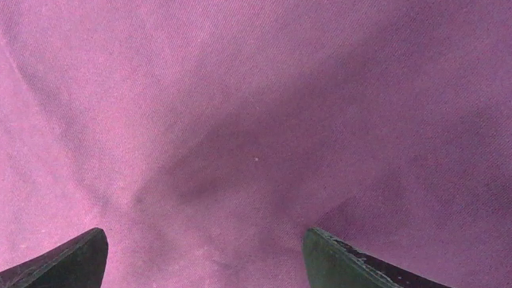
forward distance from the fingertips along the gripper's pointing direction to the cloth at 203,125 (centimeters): 4
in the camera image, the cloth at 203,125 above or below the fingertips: above
